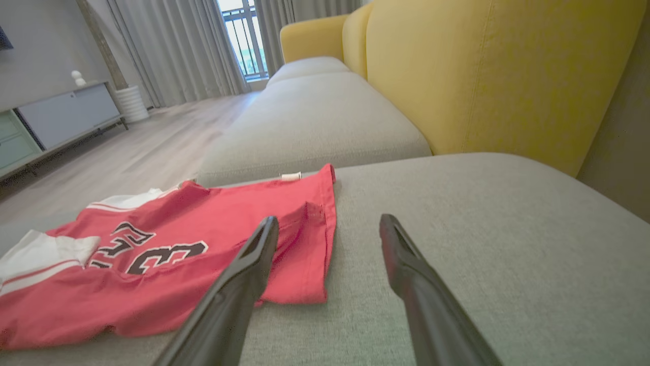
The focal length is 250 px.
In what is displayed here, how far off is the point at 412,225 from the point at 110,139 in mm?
3059

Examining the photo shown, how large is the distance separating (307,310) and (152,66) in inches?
163.55

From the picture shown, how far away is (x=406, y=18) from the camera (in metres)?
0.69

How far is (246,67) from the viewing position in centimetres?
336.3

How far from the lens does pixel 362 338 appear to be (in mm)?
169

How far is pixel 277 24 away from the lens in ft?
9.81

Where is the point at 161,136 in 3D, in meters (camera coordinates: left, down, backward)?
(1.410, -0.566, -2.118)

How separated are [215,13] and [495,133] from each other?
3630 millimetres

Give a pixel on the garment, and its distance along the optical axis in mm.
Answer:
(167, 254), 251 mm

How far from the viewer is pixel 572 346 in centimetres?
15.0

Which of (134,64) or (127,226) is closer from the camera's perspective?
(127,226)

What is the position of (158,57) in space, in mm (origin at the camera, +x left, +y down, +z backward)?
(2133, -1857, -3116)

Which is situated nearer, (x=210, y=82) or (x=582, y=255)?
(x=582, y=255)

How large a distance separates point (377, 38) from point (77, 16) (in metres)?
3.29

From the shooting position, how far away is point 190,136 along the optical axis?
2000 mm

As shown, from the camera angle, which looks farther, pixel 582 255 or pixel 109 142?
pixel 109 142

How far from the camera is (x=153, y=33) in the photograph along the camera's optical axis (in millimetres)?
2978

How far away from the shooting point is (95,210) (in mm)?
344
